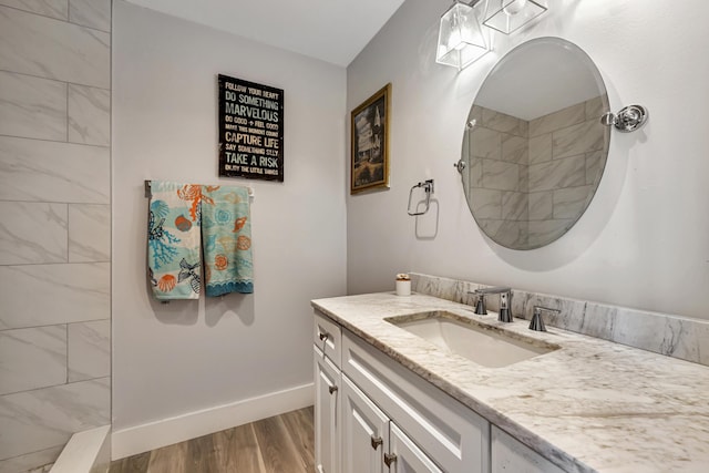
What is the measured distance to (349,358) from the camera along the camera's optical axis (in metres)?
1.03

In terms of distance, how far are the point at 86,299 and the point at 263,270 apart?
904mm

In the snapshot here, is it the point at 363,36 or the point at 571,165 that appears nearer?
the point at 571,165

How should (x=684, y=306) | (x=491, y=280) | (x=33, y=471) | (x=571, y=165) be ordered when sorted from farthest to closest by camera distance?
1. (x=33, y=471)
2. (x=491, y=280)
3. (x=571, y=165)
4. (x=684, y=306)

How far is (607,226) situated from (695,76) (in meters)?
0.38

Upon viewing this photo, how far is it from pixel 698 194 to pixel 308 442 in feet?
6.41

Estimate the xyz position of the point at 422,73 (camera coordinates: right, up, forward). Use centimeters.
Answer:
(35, 83, 149)

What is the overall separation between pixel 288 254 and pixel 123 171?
104 cm

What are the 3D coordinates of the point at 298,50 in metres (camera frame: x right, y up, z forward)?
(-0.39, 1.29, 2.04)

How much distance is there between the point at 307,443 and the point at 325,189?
1.62 metres

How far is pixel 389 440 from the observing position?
0.79 meters

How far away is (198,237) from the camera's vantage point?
1.71 metres

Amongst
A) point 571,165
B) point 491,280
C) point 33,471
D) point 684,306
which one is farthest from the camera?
point 33,471

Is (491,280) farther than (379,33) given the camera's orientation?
No

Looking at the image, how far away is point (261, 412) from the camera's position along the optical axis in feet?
6.31

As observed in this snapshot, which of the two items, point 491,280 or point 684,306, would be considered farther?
point 491,280

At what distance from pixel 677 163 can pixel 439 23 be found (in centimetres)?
113

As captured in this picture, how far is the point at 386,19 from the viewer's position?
174 cm

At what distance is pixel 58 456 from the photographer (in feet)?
4.75

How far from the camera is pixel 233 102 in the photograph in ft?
6.07

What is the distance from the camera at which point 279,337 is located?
79.9 inches

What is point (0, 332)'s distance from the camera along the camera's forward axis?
1.39m

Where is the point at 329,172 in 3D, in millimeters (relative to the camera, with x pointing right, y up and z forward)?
(-187, 481, 2197)
